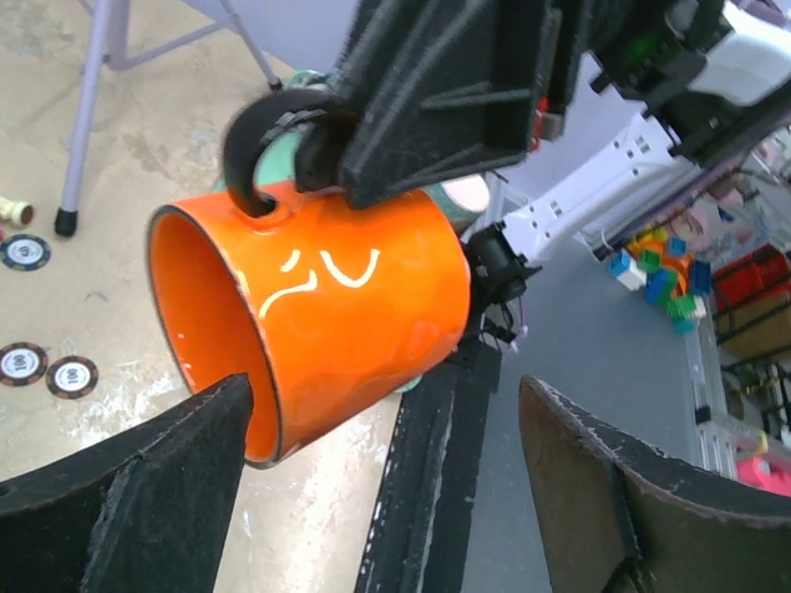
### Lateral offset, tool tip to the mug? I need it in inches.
Maybe 0.8 inches to the left.

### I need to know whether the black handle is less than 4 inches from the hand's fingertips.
Yes

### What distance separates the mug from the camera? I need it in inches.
Around 6.0 inches.

